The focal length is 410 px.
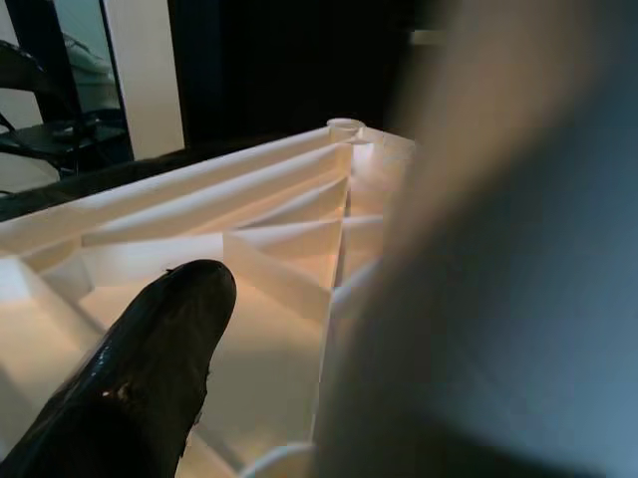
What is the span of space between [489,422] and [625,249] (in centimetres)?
4.5

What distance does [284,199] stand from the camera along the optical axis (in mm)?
315

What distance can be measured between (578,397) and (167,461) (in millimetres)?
71

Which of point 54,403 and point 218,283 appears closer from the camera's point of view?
point 54,403

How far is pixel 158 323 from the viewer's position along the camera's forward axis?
2.77 inches

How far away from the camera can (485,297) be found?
0.332 ft

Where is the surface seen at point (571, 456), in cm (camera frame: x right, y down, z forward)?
(4.3, 3.8, 6.8)

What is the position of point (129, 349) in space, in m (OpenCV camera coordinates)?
(-0.031, 0.019, 0.064)

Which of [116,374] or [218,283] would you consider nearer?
[116,374]

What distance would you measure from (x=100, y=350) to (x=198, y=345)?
0.67 inches

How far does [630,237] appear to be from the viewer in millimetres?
96

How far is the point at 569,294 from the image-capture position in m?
0.08

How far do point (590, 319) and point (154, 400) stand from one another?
0.08 meters

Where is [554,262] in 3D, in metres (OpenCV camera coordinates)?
(0.048, 0.006, 0.082)

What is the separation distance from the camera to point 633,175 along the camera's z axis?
10.1cm

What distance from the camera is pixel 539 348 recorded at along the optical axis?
0.08 meters

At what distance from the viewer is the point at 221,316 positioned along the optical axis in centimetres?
8.7

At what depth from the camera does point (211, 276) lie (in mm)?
88

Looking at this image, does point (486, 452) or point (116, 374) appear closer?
point (116, 374)

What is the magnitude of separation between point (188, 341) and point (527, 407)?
6.8 centimetres
